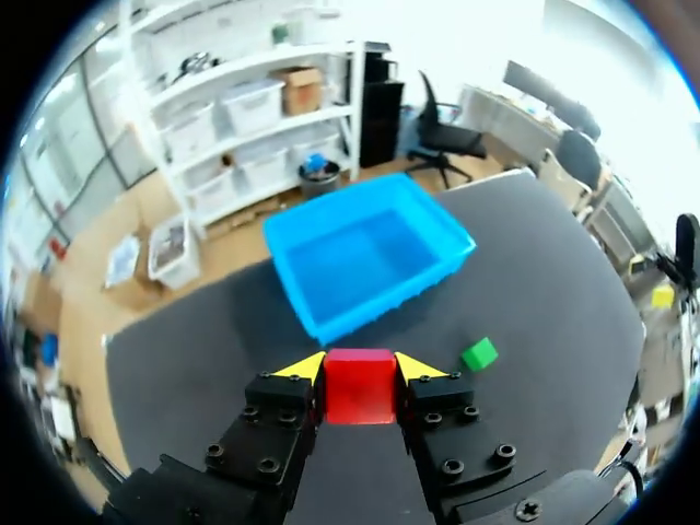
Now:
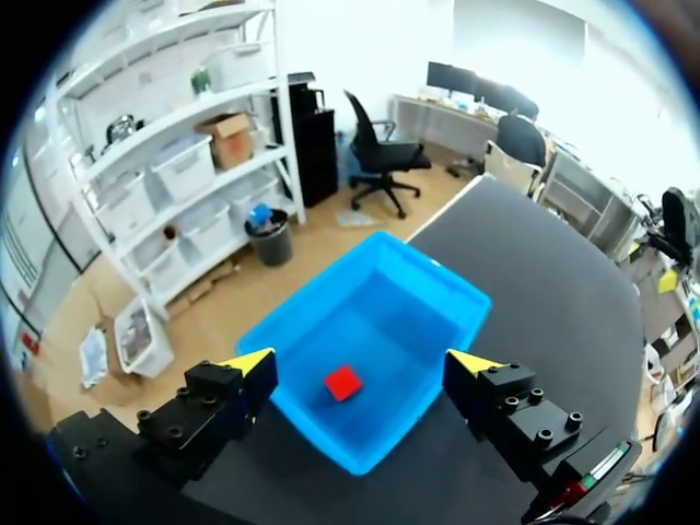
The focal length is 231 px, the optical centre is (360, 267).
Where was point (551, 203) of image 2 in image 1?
[596, 232]
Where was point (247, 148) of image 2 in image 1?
[315, 100]
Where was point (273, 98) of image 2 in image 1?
[349, 61]
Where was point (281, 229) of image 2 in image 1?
[332, 179]
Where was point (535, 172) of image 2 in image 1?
[584, 191]
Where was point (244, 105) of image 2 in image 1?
[319, 62]
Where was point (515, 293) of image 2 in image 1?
[514, 267]
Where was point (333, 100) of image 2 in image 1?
[406, 74]
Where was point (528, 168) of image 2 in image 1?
[578, 186]
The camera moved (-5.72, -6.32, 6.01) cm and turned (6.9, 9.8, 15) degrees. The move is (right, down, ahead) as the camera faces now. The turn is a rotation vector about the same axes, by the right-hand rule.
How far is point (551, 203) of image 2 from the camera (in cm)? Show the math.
Same point in image 1: (596, 232)
Lens distortion: too large to triangulate
Estimated depth ≈ 179.2 cm
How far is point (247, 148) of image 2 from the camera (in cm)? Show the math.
Same point in image 1: (315, 100)
Lens distortion: too large to triangulate
Estimated depth ≈ 95.6 cm
